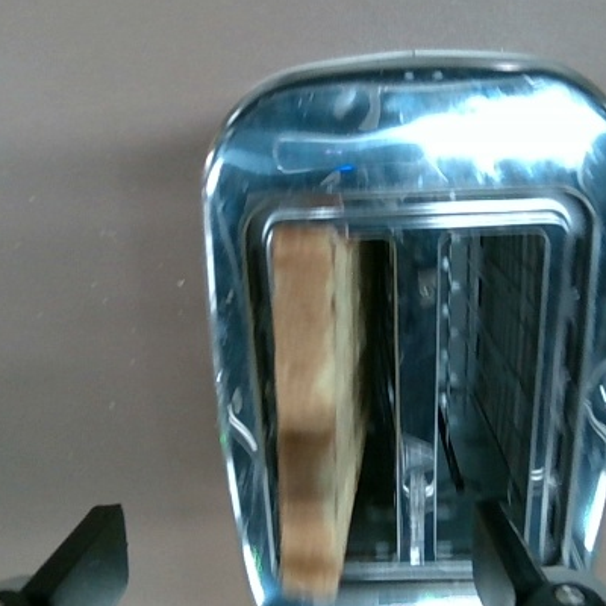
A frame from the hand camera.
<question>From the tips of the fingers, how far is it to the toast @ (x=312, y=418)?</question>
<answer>0.027 metres</answer>
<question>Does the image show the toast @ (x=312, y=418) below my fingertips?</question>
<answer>no</answer>
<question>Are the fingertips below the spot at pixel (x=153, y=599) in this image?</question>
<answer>no</answer>
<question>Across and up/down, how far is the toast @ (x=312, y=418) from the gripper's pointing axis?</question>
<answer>right 0.003 metres, then up 0.022 metres</answer>
